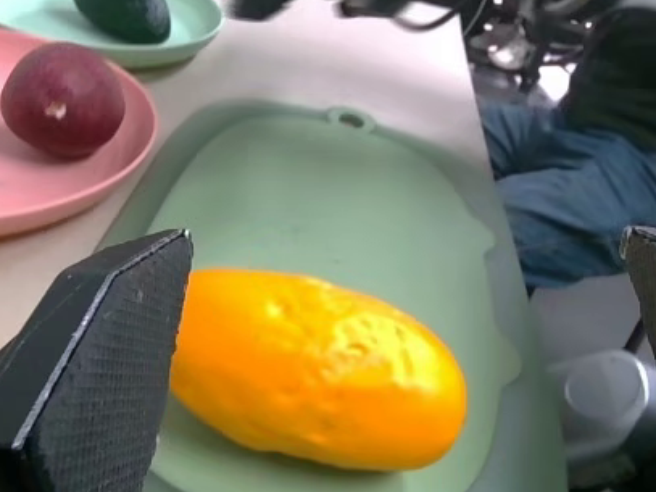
Distance of the spot at pixel (x=260, y=313) from the lens? A rough figure will do. -> The depth is 206mm.
Give me the range from the camera to the spot at pixel (x=244, y=368). A rough figure will do. -> The depth is 192mm.
Please tell me the depth of the spot at pixel (x=650, y=278) as seen from the camera. A rough figure will do. -> Its depth is about 96mm.
depth from camera for the spot at pixel (x=269, y=358)
A rough figure will do. -> 195mm or so.
Tell me how far into the scene the spot at pixel (x=115, y=454) sits, measured from the camera. A rough figure will do. -> Its depth is about 75mm.
Verify: the spot at pixel (x=50, y=312) has smaller depth from the camera than the spot at pixel (x=245, y=429). Write 1 for yes and 0 for no. -> 1
